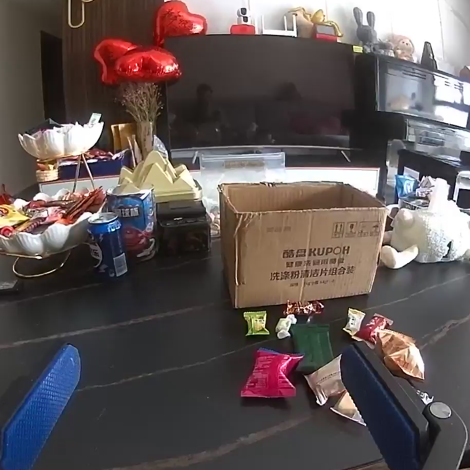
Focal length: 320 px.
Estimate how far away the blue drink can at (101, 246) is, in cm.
56.5
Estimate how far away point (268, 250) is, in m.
0.418
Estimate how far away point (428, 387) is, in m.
0.287
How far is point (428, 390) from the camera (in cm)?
28.2
